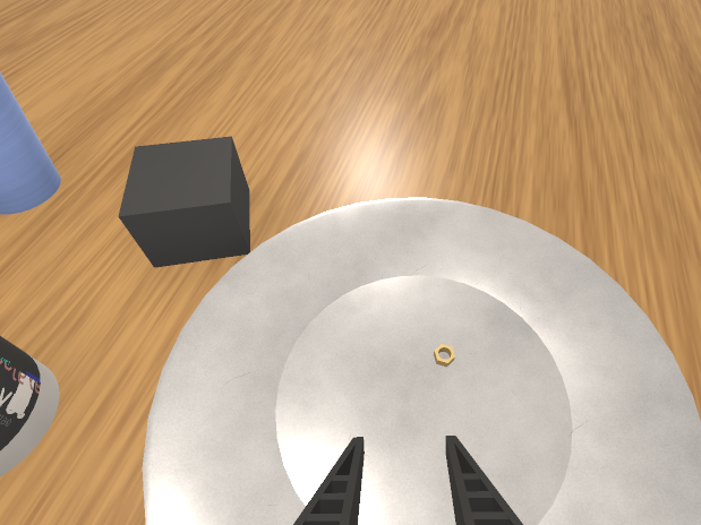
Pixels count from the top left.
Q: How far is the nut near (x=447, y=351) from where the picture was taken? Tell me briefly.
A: The nut near (x=447, y=351) lies at roughly 0.220 m from the camera.
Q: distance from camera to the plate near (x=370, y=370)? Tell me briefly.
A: The depth of the plate near (x=370, y=370) is 0.219 m.
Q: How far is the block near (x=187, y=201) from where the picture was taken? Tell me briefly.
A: From the lens, the block near (x=187, y=201) is about 0.242 m away.
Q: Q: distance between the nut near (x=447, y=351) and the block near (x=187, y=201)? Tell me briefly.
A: The estimated distance from the block near (x=187, y=201) to the nut near (x=447, y=351) is 0.162 m.
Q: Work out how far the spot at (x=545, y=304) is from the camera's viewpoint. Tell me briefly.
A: The distance between the lens and the spot at (x=545, y=304) is 0.230 m.
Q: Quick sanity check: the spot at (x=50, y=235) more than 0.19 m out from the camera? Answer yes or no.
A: Yes.
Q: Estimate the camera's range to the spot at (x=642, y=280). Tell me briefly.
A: The spot at (x=642, y=280) appears at a camera distance of 0.246 m.
